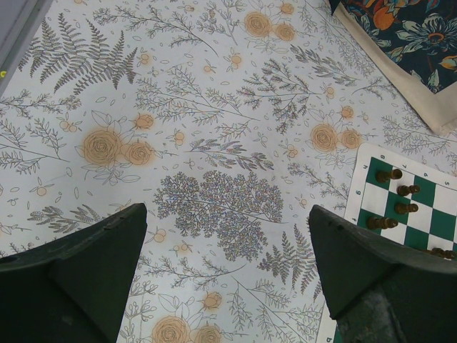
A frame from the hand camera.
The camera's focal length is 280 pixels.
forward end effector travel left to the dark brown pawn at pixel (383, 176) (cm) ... 16
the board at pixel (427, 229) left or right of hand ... right
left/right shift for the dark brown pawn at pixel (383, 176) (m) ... right: 0.21
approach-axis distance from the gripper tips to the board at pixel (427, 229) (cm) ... 11
